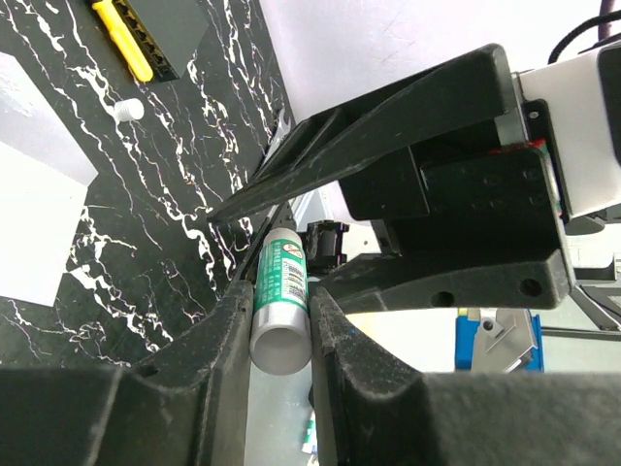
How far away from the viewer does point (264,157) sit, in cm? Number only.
69.7

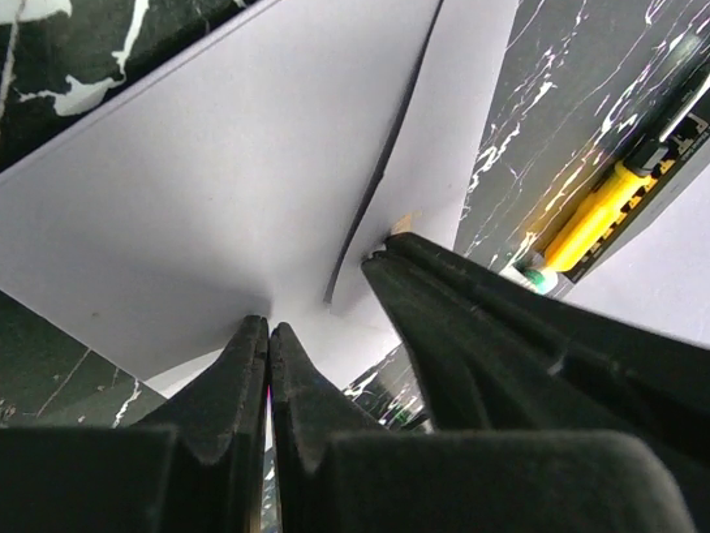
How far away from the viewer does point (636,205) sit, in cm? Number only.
35.3

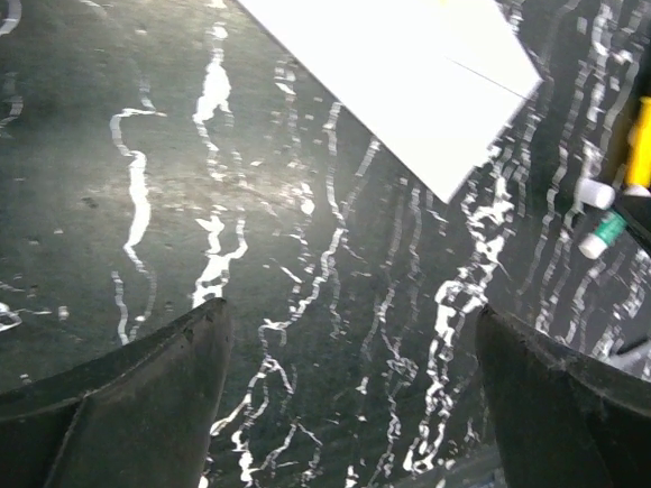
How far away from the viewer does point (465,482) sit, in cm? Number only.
52.1

